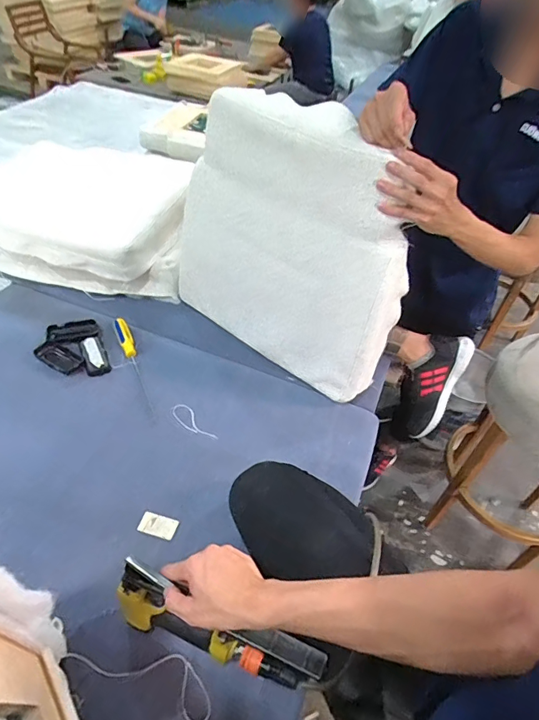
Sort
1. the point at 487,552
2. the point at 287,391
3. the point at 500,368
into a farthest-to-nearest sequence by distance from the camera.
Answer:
the point at 487,552
the point at 500,368
the point at 287,391

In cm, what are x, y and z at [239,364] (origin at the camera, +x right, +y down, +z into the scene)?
(-7.2, 1.1, 104.7)

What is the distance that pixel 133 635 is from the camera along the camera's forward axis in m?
0.634

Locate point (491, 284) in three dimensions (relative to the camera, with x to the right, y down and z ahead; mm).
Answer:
(517, -177, 1024)

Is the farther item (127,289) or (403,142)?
(127,289)

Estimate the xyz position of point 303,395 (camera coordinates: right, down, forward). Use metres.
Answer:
(0.076, 0.081, 0.990)

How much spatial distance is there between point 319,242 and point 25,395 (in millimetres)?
658

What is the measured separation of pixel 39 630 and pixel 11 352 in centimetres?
62.7

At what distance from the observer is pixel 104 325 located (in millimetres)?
1072

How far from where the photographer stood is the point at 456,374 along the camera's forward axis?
41.09 inches

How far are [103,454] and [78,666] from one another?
13.56 inches

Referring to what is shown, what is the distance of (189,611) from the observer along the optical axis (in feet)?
1.622

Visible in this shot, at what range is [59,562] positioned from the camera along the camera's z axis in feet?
2.231

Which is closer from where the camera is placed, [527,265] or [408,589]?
[408,589]

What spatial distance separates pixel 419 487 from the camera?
173.0 centimetres

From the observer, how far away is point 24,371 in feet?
3.089

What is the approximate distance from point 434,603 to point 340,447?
0.506 m

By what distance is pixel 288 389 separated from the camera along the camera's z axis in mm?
1004

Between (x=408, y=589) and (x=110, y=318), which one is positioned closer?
(x=408, y=589)

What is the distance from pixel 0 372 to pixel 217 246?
1.745 feet

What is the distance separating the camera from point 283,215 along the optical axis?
794 millimetres

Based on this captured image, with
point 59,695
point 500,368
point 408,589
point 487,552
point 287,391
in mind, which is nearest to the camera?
point 408,589

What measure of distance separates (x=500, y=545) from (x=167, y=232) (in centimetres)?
154.0
